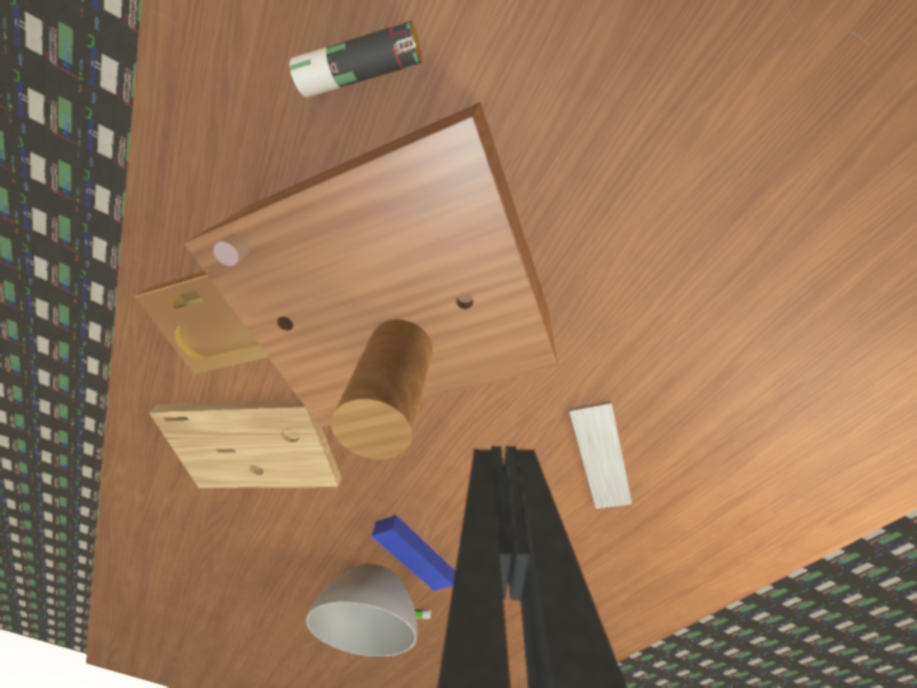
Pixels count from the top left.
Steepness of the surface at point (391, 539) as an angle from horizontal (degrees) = 1
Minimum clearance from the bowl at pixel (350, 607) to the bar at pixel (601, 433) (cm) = 22.4
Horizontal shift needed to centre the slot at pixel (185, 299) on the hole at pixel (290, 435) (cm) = 13.9
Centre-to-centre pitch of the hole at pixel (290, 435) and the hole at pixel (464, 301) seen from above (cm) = 22.8
